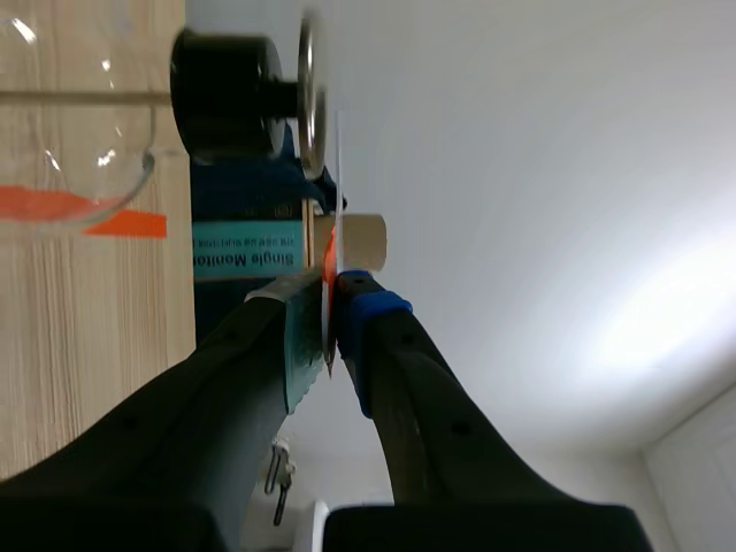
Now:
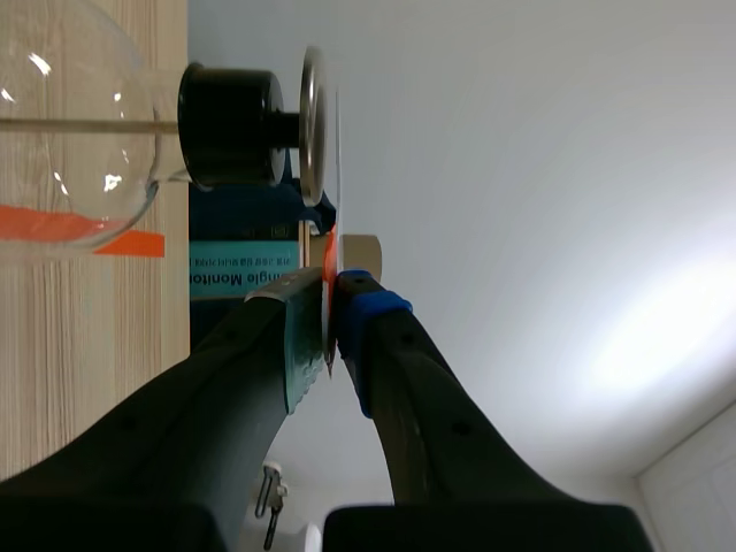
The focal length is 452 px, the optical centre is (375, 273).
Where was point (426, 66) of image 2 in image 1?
[430, 40]
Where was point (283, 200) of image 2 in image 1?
[286, 179]
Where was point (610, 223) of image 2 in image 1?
[618, 201]
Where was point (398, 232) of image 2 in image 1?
[403, 212]
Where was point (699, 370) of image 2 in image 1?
[706, 349]
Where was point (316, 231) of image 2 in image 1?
[320, 211]
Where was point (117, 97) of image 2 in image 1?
[106, 65]
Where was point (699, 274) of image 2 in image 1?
[709, 251]
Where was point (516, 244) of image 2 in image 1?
[523, 223]
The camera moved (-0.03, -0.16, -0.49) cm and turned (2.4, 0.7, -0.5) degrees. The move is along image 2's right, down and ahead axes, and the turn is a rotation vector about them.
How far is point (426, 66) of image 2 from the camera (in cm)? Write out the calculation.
In image 1: (430, 40)
Lens distortion: small
Without the rotation = (430, 40) rotated by (-2.4, -0.7, 0.5) degrees = (425, 64)
Parallax in y = 64 - 66 = -2 px, too small to triangulate
Depth ~ 80.5 cm
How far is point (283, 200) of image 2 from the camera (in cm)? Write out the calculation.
In image 1: (286, 179)
Lens distortion: small
Without the rotation = (286, 179) rotated by (-2.4, -0.7, 0.5) degrees = (282, 198)
Parallax in y = 198 - 200 = -2 px, too small to triangulate
Depth ~ 52.8 cm
